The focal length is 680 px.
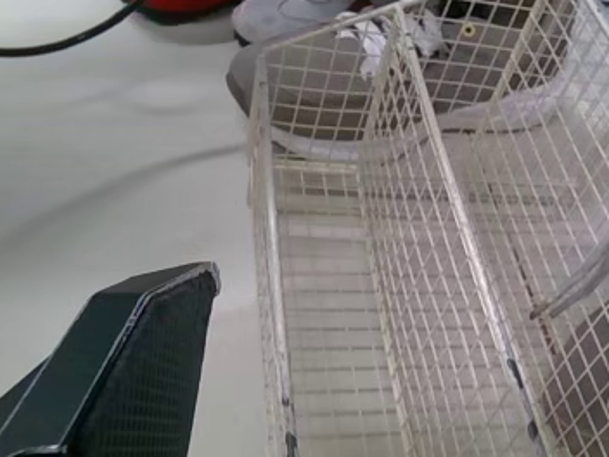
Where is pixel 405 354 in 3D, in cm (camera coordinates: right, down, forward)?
(5.3, 6.5, 34.7)

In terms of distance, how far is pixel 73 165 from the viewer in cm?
41.2

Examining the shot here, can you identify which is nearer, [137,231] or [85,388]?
[85,388]

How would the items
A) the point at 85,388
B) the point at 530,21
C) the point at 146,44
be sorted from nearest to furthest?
the point at 85,388 < the point at 530,21 < the point at 146,44

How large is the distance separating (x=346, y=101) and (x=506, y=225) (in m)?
0.12

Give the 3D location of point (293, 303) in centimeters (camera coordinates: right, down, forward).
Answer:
(-0.6, 4.0, 36.3)

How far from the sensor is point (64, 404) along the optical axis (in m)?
0.07

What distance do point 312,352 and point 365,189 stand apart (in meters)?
0.12

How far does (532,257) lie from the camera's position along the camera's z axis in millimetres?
396

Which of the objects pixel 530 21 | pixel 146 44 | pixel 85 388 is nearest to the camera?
pixel 85 388

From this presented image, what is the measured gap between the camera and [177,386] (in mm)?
86

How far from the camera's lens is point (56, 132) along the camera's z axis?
0.43 metres

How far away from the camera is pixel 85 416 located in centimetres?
6.4

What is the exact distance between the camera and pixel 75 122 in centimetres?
43.4

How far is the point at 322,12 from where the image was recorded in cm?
47.1

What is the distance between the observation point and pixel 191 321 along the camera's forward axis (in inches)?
3.66

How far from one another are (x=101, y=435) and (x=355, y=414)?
0.27 meters

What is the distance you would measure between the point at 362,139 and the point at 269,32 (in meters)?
0.11

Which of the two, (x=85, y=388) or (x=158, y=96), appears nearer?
(x=85, y=388)

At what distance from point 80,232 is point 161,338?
1.036 feet

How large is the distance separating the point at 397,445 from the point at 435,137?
0.478 feet

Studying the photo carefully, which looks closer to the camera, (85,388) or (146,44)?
(85,388)

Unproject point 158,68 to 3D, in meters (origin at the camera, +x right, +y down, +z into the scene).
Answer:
(-0.097, -0.107, 0.478)
